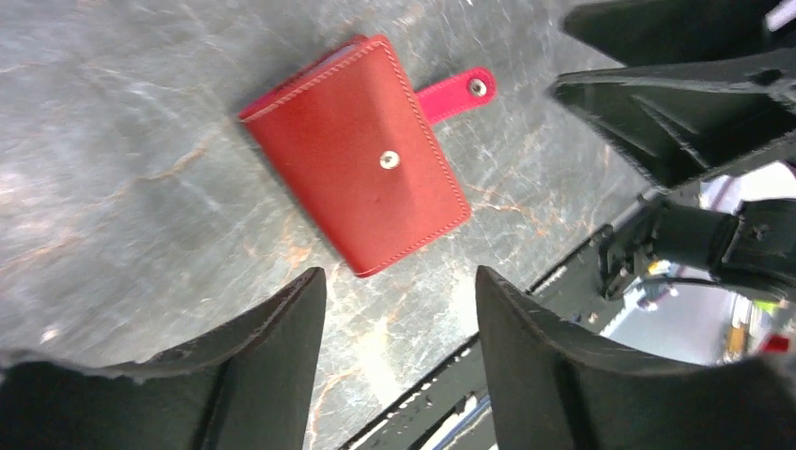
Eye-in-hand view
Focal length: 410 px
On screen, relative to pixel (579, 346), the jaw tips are higher.
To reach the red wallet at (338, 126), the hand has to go left.
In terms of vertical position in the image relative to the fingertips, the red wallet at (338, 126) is further up.
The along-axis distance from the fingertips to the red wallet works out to 71 mm.
